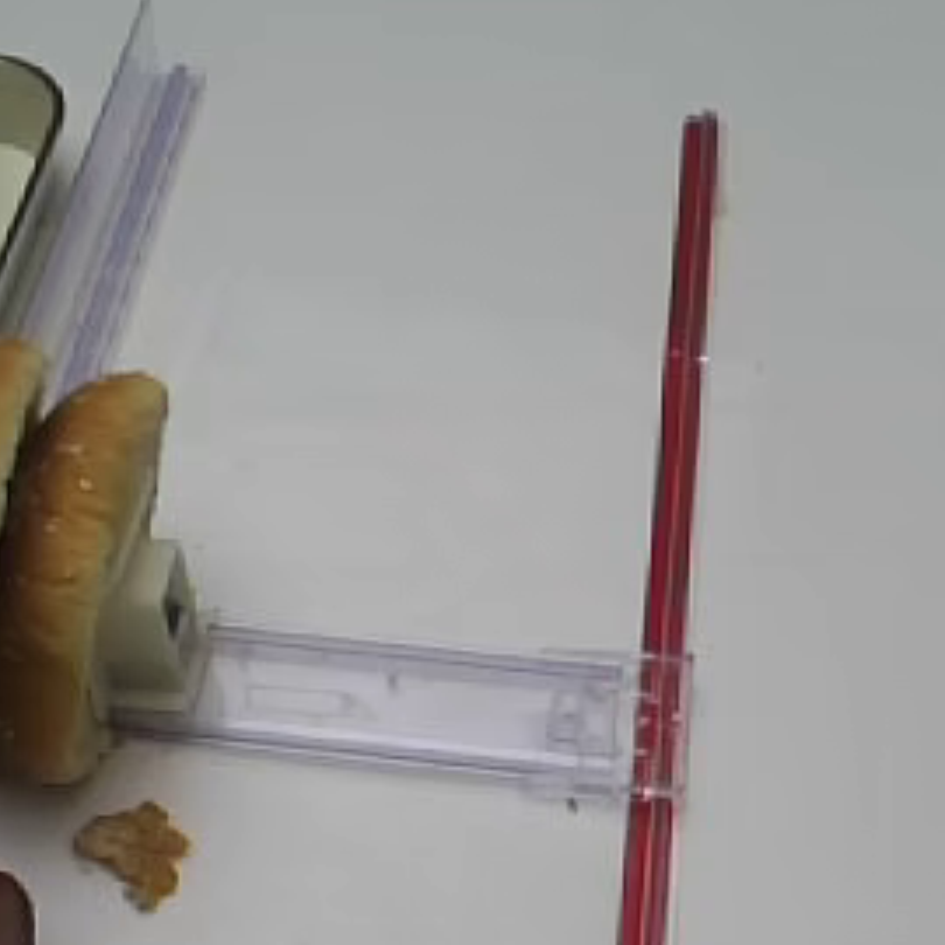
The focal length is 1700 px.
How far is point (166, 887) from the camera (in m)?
0.378
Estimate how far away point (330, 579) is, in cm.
42.7
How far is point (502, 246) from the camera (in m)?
0.496
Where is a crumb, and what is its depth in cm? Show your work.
Position in the image: (141, 845)
Edge pixels: (100, 815), (175, 878)
Apparent size = √((175 − 100)² + (878 − 815)²) = 98 px
Actual size ≈ 2.3 cm
Distance from the camera = focal length × actual size / apparent size = 1700 × 2.3 / 98 = 39.9 cm
